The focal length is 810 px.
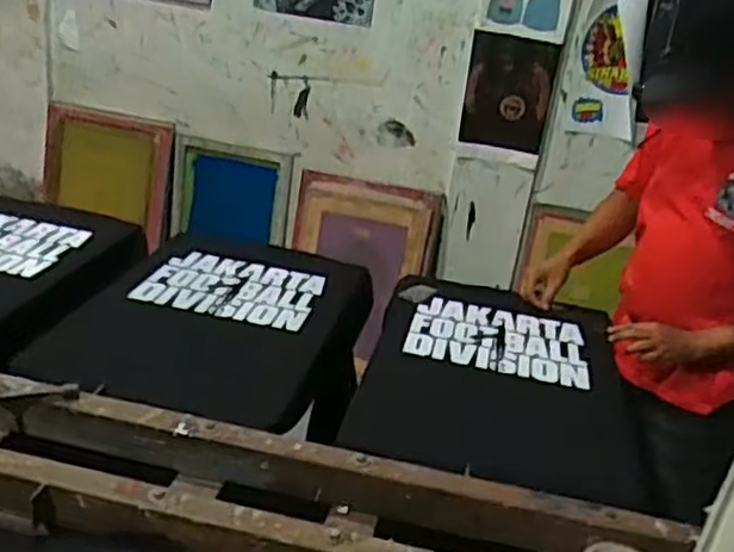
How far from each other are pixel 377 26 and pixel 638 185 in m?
1.45

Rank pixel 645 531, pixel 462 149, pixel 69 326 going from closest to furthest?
1. pixel 645 531
2. pixel 69 326
3. pixel 462 149

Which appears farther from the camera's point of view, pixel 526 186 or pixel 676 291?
pixel 526 186

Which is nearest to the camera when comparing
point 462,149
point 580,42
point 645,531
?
point 645,531

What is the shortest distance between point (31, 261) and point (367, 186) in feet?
5.18

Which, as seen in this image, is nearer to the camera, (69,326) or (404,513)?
(404,513)

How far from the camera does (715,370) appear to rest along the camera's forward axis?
1.45 m

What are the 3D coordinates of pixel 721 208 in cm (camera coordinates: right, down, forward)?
(62.7, -12.0, 142.7)

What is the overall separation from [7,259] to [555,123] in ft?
6.16

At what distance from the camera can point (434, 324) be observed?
1429 millimetres

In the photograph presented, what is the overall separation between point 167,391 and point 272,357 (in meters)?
0.19

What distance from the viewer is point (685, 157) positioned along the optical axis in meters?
1.50

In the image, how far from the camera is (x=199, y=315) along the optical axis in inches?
54.77

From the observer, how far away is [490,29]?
268.7 centimetres

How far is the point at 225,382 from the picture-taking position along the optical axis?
53.03 inches

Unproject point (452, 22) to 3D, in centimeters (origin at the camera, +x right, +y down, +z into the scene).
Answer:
(28.8, -85.6, 273.9)

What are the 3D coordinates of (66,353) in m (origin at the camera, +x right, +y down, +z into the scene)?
(-0.505, 0.130, 1.364)

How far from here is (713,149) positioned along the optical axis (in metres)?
1.44

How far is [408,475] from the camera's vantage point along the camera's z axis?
3.186ft

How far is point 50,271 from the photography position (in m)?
1.47

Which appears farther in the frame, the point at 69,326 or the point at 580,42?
the point at 580,42

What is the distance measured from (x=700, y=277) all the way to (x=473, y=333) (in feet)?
1.39

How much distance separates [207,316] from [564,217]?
1745mm
